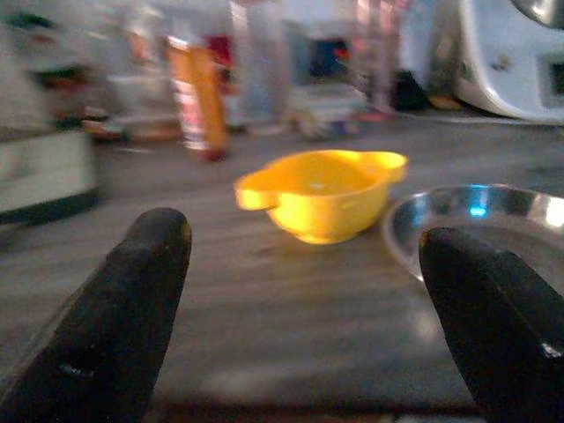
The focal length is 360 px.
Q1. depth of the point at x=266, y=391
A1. Roughly 20.0 centimeters from the viewpoint.

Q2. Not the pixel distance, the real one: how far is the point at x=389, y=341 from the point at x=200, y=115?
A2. It comes to 37.7 centimeters.

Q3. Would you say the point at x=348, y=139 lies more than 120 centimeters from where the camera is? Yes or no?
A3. no

